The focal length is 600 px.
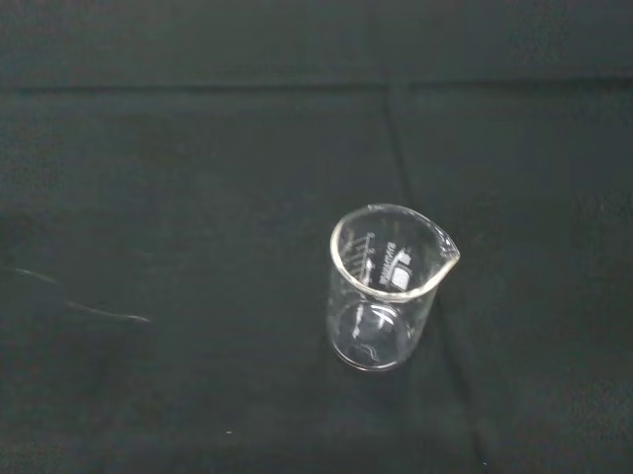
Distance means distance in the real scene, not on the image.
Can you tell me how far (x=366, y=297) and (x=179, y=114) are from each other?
0.306 m

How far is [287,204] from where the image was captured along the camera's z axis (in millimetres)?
499

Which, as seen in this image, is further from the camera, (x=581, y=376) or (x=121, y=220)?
(x=121, y=220)

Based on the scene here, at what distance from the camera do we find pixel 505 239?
48.3cm

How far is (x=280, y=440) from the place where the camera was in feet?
1.226

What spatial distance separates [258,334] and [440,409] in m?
0.131

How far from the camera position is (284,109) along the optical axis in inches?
22.73

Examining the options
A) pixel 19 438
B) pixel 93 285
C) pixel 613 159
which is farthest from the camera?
pixel 613 159

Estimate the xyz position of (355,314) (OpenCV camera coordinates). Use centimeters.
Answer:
(2.2, 4.7, 37.1)

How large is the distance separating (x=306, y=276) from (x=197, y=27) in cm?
35.2

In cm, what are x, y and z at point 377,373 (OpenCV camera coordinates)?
(3.9, 9.1, 40.4)

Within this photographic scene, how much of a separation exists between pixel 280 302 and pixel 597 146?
335mm

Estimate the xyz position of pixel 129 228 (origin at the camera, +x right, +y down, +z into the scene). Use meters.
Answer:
(-0.149, -0.007, 0.476)

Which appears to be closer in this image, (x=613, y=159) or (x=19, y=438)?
(x=19, y=438)

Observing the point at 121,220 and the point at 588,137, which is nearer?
the point at 121,220

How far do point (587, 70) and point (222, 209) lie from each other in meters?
0.413

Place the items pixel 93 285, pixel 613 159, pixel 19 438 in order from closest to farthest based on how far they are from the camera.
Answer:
pixel 19 438, pixel 93 285, pixel 613 159

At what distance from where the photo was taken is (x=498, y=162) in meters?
0.540

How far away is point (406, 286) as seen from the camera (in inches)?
15.66

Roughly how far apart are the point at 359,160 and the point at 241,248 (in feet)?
0.462

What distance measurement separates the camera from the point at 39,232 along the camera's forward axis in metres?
0.470

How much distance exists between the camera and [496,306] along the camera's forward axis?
44.3 cm

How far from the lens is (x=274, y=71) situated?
61.4cm
